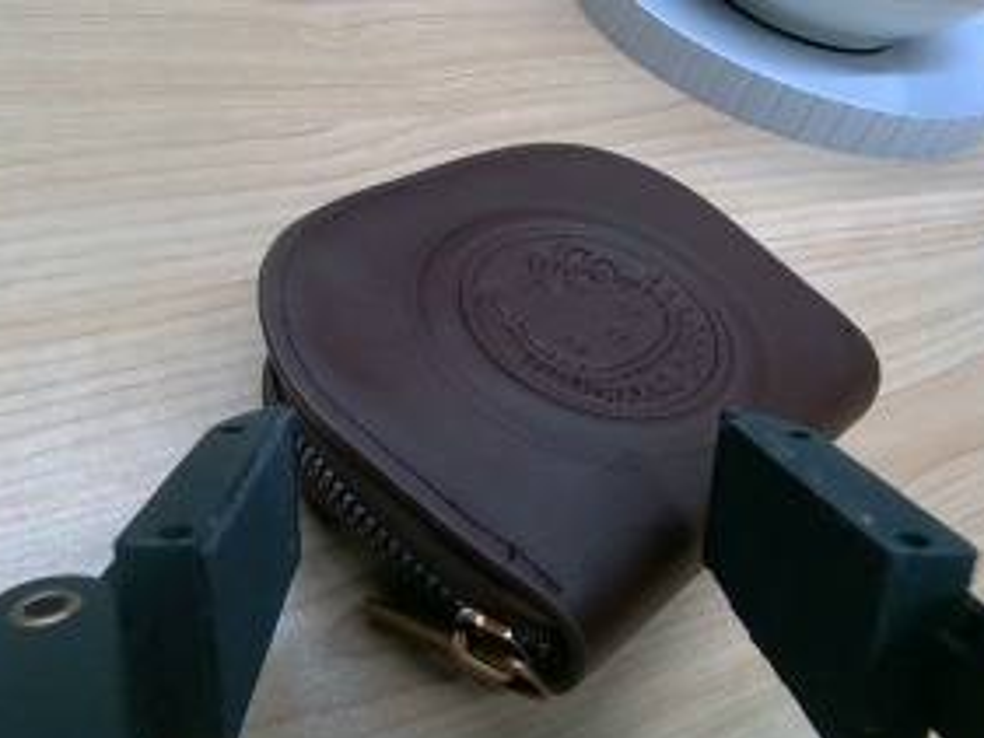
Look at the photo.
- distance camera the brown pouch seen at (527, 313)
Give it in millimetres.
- 130 millimetres.
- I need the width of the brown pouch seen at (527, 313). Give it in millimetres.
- 84 millimetres.
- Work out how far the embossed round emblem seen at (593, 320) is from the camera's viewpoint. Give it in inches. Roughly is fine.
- 5 inches.
